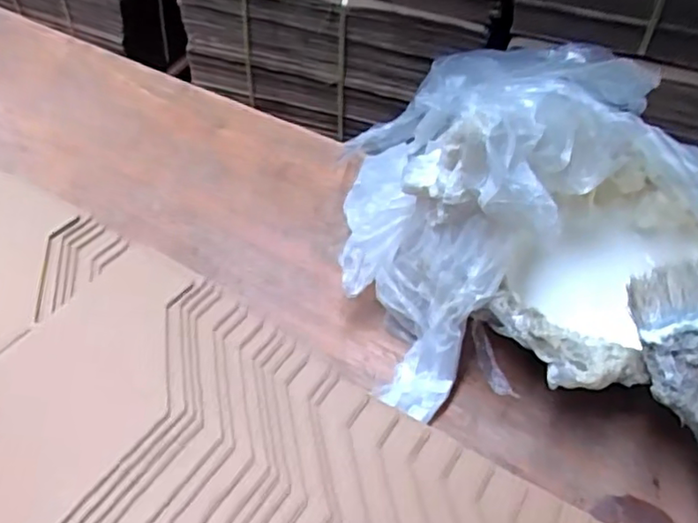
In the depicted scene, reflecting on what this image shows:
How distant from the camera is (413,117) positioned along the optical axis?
1.619 feet

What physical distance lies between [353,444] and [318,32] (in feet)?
2.61

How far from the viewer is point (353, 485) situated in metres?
0.33

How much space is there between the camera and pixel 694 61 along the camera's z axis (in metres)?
0.80

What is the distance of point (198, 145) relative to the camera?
581 mm

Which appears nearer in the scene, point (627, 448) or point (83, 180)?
point (627, 448)

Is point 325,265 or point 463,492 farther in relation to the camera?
point 325,265

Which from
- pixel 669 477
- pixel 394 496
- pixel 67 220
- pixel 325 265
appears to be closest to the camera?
pixel 394 496

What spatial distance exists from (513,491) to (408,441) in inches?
2.48

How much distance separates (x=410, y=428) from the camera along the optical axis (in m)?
0.36

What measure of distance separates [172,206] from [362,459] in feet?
0.94

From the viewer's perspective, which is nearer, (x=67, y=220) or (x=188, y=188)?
(x=67, y=220)

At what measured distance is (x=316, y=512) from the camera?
0.32 m

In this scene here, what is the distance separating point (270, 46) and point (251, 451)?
856 mm

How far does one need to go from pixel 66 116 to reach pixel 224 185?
0.569 feet

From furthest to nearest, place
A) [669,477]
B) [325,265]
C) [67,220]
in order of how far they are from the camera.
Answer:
[325,265], [67,220], [669,477]

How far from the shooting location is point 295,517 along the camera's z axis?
0.32m

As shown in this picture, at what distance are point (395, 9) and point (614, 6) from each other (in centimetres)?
29.7

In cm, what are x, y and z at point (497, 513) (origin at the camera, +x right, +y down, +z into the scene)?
(7.9, 13.4, 33.1)

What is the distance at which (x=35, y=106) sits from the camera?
1.998ft

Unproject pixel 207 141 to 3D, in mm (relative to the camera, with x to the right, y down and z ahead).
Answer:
(-127, -108, 584)

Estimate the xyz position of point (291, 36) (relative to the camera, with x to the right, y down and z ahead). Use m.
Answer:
(-0.090, -0.357, 1.028)

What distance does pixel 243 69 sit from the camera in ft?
3.62
